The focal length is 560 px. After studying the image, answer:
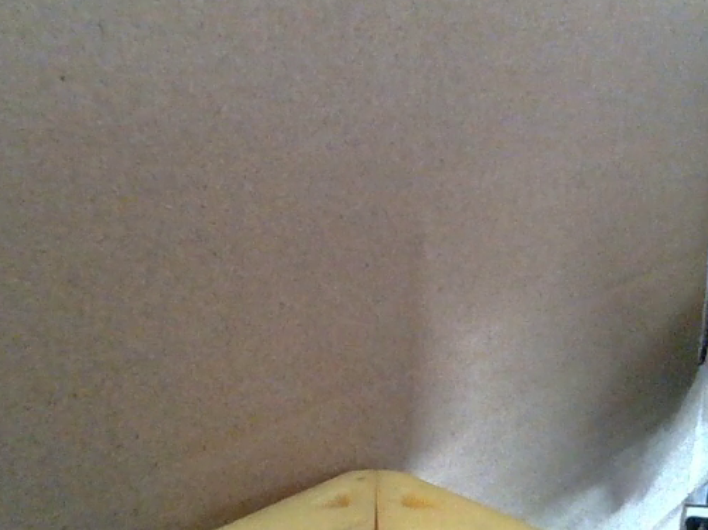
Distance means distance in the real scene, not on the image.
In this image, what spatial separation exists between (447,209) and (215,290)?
0.042 metres

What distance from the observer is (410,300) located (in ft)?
0.305

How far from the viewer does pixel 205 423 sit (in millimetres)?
75

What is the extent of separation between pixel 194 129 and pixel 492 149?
53 mm

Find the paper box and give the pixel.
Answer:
[264,208]

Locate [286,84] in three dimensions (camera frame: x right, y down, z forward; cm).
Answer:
(-0.9, -2.4, 7.5)

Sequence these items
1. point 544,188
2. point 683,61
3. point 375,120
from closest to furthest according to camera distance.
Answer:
point 375,120
point 544,188
point 683,61

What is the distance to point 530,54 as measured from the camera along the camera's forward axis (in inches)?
3.94

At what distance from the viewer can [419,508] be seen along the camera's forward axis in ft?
0.252

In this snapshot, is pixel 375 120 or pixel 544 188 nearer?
pixel 375 120

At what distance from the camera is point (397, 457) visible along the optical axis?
9.8 cm

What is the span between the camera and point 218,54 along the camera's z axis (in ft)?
0.226

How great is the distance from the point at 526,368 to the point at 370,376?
0.042 metres

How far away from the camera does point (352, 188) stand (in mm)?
83

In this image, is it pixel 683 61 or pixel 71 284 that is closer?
pixel 71 284

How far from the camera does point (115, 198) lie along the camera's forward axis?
65 mm

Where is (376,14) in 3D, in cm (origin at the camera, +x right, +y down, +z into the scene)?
(0.3, -3.5, 8.1)

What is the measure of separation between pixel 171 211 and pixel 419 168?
4.0cm
